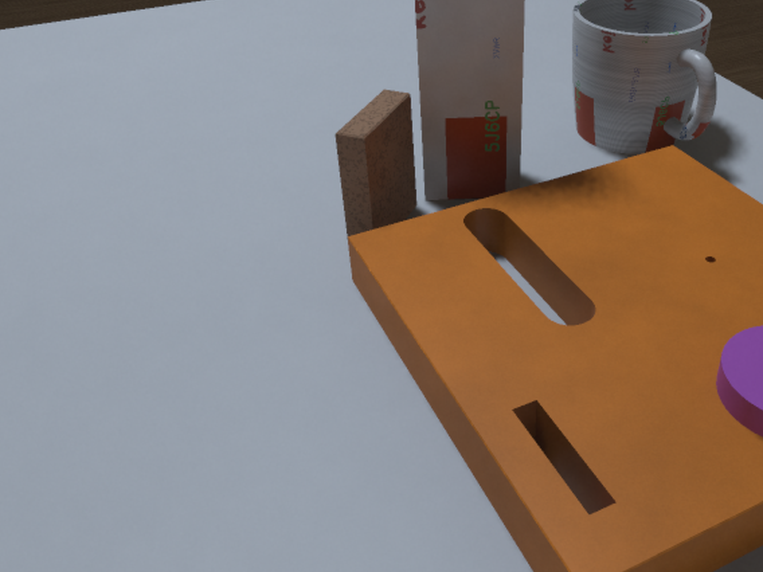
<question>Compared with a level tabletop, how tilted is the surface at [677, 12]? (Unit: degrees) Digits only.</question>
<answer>89</answer>
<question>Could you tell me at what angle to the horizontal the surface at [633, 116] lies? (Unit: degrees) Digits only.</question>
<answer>84</answer>
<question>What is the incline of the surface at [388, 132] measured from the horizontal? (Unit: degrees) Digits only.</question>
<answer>90</answer>
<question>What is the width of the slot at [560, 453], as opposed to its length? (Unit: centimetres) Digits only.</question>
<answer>1.0</answer>
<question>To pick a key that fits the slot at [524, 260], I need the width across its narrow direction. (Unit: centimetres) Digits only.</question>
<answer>2.2</answer>
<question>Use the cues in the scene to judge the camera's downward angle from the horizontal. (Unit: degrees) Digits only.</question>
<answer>38</answer>
